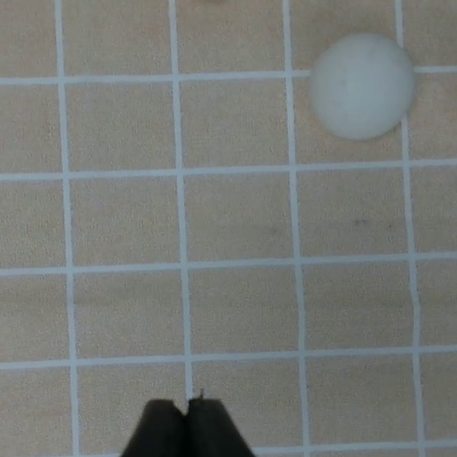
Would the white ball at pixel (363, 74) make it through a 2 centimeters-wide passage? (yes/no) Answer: no
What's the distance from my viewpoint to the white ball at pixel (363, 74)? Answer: roughly 25.2 centimeters
